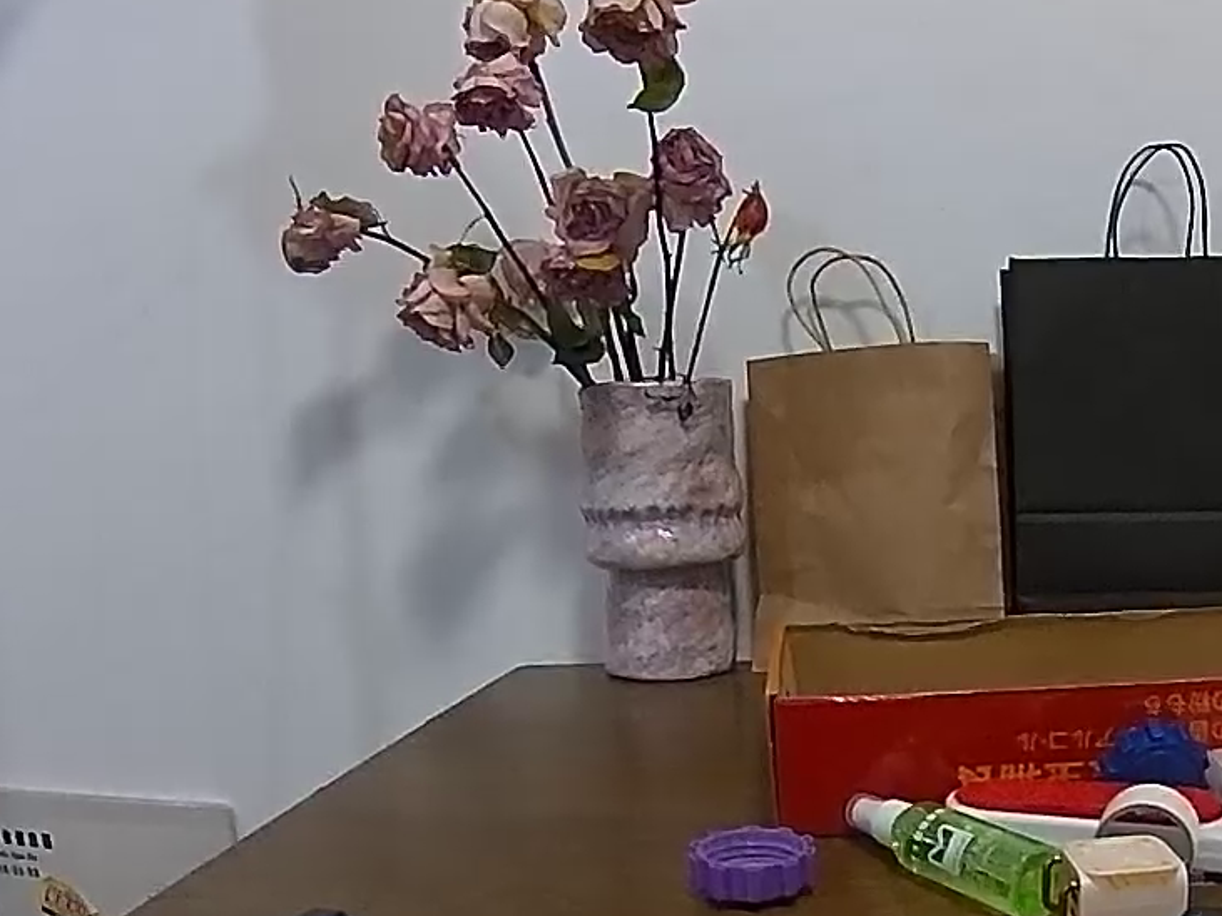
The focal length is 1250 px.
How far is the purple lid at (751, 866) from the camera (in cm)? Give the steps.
Actual size ≈ 5.3 cm
Edges: (686, 866), (811, 866)
Size in pixels = 811 − 686 = 125 px
Distance from the camera = focal length × actual size ÷ size in pixels = 1250 × 5.3 ÷ 125 = 53.0 cm
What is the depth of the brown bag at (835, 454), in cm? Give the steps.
Actual size ≈ 20.6 cm
Edges: (749, 458), (994, 447)
Size in pixels = √((994 − 749)² + (458 − 447)²) = 245 px
Distance from the camera = focal length × actual size ÷ size in pixels = 1250 × 20.6 ÷ 245 = 105.1 cm
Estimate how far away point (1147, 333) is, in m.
0.92
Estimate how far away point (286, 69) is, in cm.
108.8
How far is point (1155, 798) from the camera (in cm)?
49.1
